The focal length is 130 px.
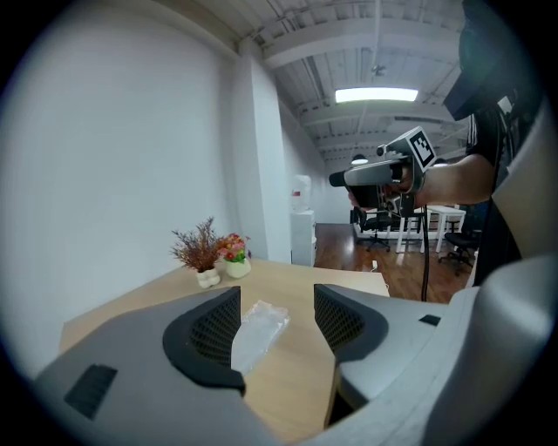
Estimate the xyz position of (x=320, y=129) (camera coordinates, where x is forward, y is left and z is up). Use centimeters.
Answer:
(347.8, -137.9, 286.3)

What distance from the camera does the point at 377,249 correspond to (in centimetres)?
209.6

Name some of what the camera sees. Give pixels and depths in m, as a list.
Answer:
- bag (259, 335): 0.290 m

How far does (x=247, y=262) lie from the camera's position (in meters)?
0.598

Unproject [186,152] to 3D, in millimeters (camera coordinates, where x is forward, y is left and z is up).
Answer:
(729, 603, 465)

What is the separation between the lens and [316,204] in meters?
4.111

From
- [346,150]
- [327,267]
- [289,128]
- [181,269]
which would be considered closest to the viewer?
[181,269]

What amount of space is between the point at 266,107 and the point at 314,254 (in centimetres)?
196.3

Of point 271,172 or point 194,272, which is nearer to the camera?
point 194,272

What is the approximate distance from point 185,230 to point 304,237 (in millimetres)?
1307

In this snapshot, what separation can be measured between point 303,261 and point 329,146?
4253 mm

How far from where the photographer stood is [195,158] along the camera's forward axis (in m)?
0.797

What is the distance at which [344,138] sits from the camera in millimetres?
3755

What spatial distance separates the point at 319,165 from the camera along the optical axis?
4522 mm

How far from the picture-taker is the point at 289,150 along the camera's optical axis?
2386 millimetres

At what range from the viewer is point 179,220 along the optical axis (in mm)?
724

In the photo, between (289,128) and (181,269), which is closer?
(181,269)

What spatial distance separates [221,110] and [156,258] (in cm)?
127.0
